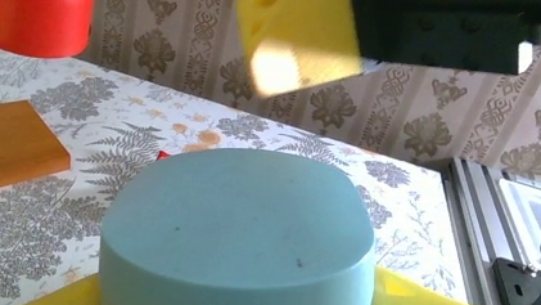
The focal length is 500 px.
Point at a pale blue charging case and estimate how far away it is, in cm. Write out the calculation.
Position in the image: (239, 251)
Opposite edges: (100, 285), (373, 285)
Apparent span = 373 - 100 = 273 px
Actual span ~ 3.5 cm
Depth = focal length * actual span / apparent span = 500 * 3.5 / 273 = 6.4 cm
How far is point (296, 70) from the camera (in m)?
0.162
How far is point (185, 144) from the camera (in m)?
0.608
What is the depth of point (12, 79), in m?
0.654
